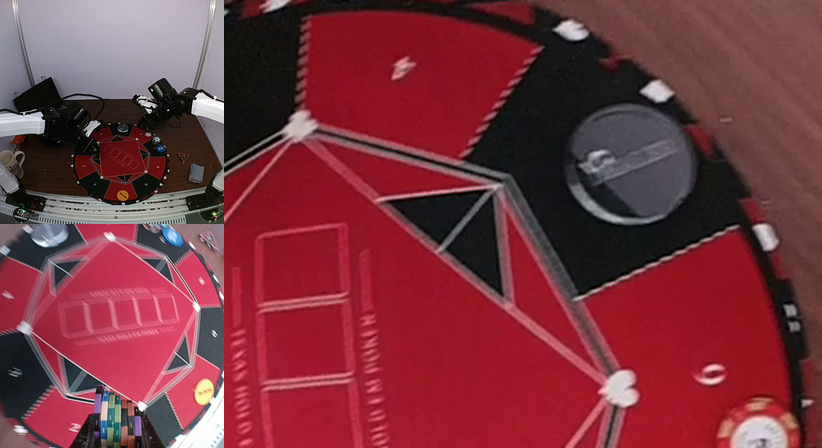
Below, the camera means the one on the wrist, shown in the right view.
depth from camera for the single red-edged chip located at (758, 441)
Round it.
26 centimeters.

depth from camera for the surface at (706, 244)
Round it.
30 centimeters.

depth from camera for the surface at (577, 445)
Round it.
27 centimeters.

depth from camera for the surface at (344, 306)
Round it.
29 centimeters.

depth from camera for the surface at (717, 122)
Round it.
32 centimeters.

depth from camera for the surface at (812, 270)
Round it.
29 centimeters.

